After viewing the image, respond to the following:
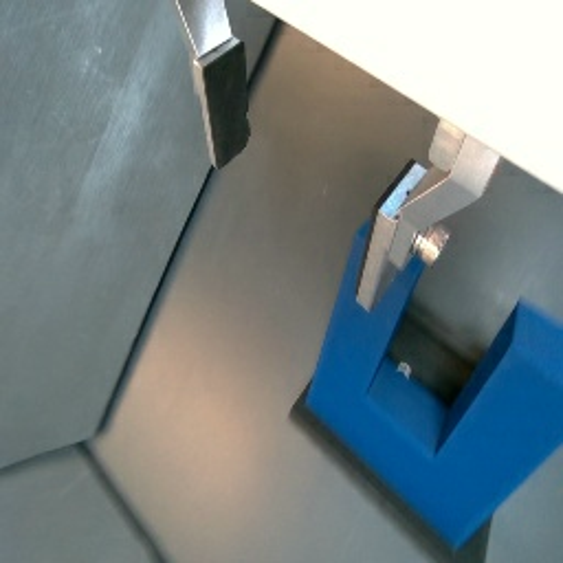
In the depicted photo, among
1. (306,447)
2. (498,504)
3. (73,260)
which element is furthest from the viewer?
(73,260)

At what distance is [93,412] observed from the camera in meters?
0.30

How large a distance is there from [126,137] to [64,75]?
0.05 m

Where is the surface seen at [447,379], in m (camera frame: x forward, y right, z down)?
(0.215, 0.109, 0.047)

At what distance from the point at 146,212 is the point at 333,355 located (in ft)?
0.60

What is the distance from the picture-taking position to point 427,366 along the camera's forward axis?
22.0 cm

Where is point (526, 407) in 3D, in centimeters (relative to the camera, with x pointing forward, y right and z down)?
(13.6, 10.0, 3.8)

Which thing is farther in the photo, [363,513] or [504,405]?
[363,513]

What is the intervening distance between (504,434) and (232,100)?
0.16 meters

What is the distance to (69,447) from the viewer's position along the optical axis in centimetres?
31.3

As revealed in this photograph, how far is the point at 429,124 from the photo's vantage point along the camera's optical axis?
0.24m

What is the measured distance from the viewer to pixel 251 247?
0.28 metres

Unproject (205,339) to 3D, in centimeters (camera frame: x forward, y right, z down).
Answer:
(28.7, -5.8, 3.7)

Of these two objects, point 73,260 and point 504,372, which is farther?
point 73,260

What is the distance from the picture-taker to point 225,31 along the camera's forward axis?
12.7 cm

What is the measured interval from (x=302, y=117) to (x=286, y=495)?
219 millimetres

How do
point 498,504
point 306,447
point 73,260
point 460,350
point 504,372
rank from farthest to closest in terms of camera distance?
point 73,260 → point 306,447 → point 460,350 → point 498,504 → point 504,372

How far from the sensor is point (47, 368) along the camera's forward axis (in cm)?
28.5

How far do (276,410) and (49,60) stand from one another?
254 millimetres

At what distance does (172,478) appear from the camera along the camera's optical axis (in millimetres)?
283

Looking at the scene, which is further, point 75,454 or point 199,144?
point 75,454

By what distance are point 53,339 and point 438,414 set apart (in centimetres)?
29.1

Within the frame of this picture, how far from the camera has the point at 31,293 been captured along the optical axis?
0.891 feet
